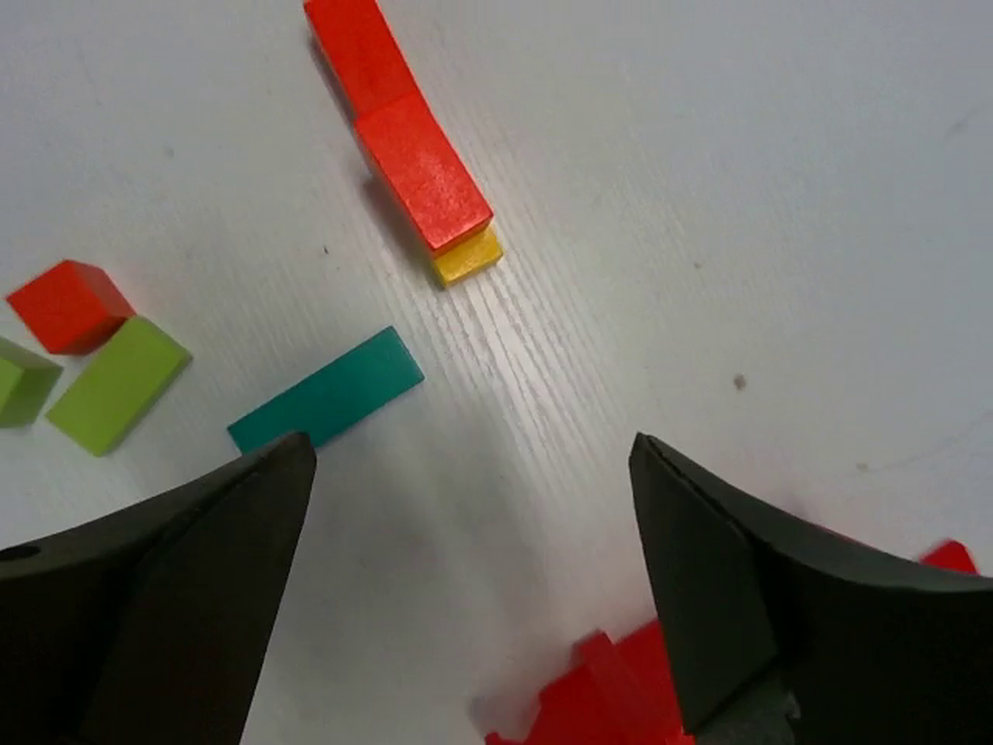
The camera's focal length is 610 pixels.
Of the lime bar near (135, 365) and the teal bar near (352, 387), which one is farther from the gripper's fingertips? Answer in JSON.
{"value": "lime bar"}

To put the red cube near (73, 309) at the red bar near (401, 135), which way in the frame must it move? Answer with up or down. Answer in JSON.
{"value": "up"}

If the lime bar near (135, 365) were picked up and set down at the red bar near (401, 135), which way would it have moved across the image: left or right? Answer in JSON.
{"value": "right"}

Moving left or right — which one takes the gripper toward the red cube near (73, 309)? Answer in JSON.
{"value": "left"}

